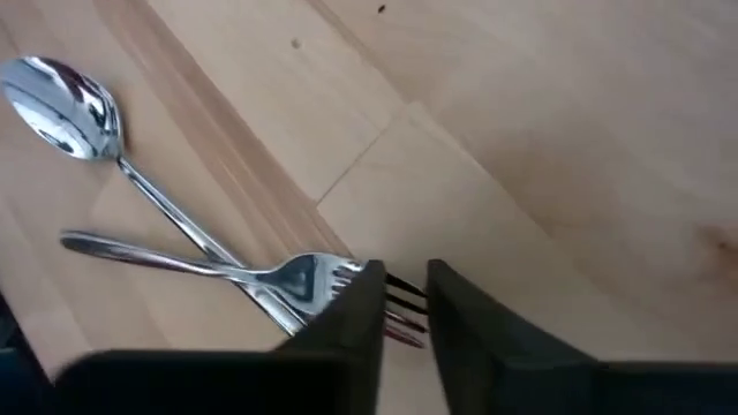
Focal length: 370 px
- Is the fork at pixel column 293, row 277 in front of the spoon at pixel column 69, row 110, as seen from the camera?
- Yes
